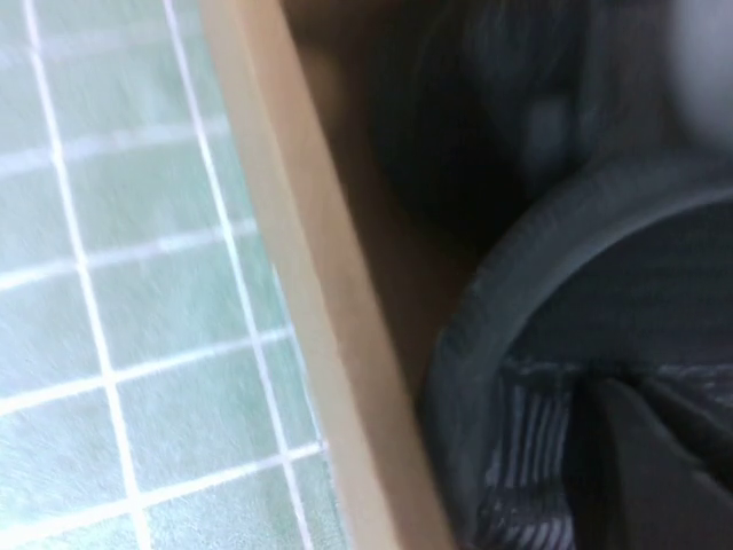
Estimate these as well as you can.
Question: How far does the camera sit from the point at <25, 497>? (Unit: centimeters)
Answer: 21.8 centimetres

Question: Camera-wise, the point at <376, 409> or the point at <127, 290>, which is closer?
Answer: The point at <376, 409>

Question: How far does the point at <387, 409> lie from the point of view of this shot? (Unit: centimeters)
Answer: 11.4 centimetres

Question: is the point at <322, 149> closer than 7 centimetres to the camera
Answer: No

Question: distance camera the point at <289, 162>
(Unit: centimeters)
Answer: 12.4 centimetres

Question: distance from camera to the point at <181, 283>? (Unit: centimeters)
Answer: 23.9 centimetres

